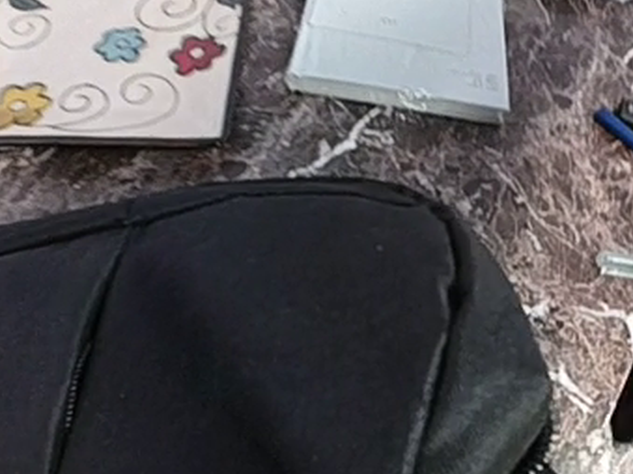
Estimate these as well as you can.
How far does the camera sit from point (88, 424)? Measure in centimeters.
Its depth is about 15.4 cm.
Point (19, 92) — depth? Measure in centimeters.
Depth: 40.2 cm.
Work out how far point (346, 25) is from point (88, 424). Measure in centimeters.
Approximately 35.6 cm.
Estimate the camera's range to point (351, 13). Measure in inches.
Somewhere near 17.5 in.
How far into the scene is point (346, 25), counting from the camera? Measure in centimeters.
About 43.9 cm from the camera.
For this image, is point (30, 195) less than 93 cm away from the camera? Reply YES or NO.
YES
